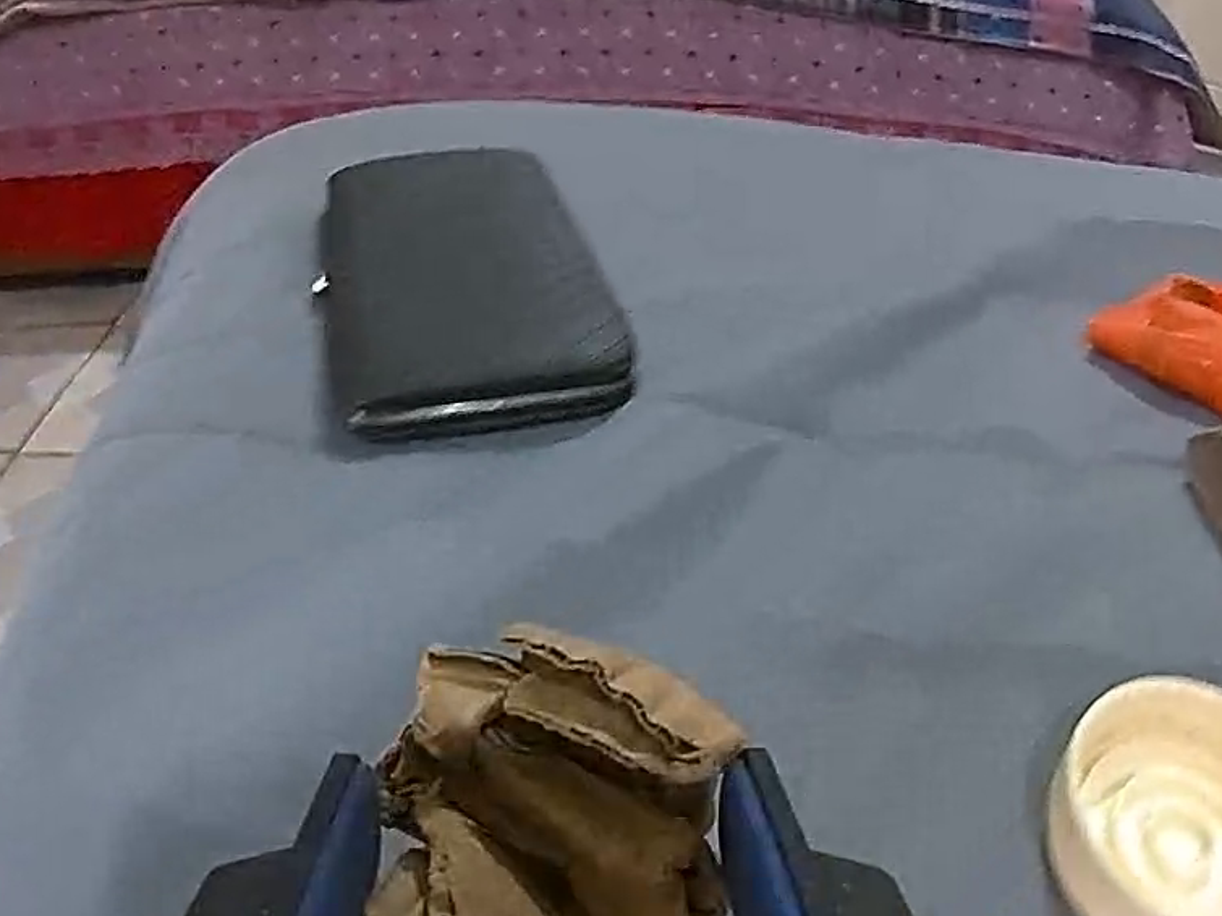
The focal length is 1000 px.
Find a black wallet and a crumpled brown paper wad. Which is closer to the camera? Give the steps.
Black wallet: at (465, 296), depth ~ 28.1 cm
Crumpled brown paper wad: at (580, 735), depth ~ 11.8 cm
Depths: 11.8 < 28.1
Closer: crumpled brown paper wad
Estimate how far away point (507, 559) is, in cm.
21.1
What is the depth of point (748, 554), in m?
0.219
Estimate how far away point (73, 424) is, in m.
1.120
